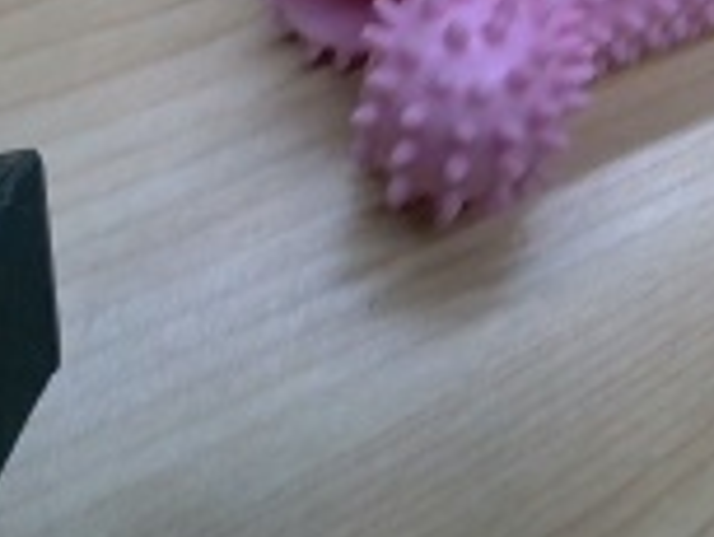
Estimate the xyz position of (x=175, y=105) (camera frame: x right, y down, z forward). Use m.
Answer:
(-0.028, -0.025, 0.153)

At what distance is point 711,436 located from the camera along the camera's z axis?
0.14 m

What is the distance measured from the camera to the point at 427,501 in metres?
0.13

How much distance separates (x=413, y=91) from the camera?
0.12 meters

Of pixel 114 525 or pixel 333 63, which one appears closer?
pixel 114 525

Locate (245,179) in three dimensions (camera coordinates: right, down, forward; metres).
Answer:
(-0.017, -0.013, 0.149)

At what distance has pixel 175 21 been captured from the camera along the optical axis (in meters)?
0.16

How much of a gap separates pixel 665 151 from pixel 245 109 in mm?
65

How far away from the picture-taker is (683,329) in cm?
14.3

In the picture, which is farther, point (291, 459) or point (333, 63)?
point (333, 63)

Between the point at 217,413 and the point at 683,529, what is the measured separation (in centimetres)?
6.1

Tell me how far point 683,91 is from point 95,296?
0.315 ft

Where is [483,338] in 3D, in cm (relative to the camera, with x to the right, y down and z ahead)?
(1.7, 0.9, 14.1)

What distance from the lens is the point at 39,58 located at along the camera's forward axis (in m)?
0.15

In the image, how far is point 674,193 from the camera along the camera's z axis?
0.500 feet

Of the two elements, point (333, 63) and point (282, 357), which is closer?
point (282, 357)

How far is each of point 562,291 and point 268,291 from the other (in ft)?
0.14

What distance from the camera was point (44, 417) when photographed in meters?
0.13

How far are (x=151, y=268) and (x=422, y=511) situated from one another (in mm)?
49

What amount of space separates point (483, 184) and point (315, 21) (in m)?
0.04

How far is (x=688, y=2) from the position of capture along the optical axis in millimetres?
142
